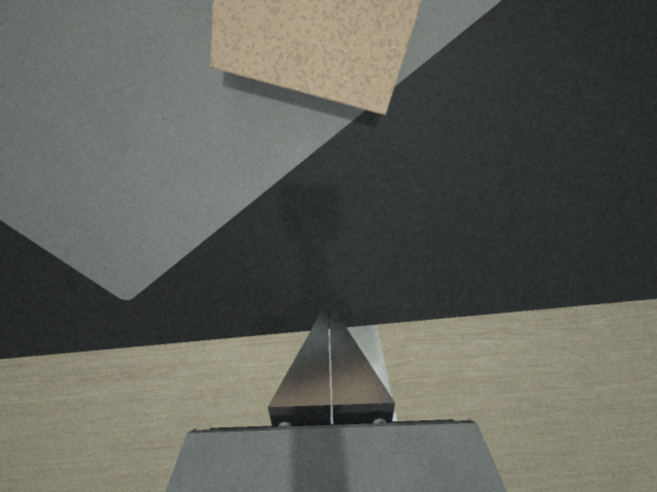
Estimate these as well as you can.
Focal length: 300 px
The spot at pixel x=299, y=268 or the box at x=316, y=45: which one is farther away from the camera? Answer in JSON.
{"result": "spot at pixel x=299, y=268"}
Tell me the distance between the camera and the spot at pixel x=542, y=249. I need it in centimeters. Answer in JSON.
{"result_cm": 28.6}
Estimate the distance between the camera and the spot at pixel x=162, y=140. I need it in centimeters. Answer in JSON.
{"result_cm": 22.5}
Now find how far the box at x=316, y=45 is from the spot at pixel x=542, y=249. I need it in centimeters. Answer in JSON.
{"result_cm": 26.5}
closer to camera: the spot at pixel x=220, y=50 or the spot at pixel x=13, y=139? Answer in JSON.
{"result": "spot at pixel x=220, y=50"}
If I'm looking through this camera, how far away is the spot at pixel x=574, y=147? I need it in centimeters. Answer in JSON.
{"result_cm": 23.7}
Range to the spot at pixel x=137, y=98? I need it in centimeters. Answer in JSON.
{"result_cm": 21.0}
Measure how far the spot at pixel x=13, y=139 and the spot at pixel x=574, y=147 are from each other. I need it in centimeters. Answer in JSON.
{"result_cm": 42.1}
